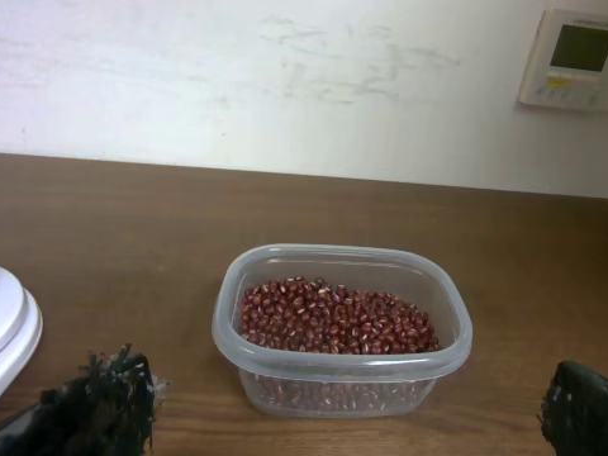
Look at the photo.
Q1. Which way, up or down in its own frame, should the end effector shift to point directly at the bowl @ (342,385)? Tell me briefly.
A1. The gripper should go down.

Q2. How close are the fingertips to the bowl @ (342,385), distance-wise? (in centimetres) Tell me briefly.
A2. It's 15.9 centimetres.

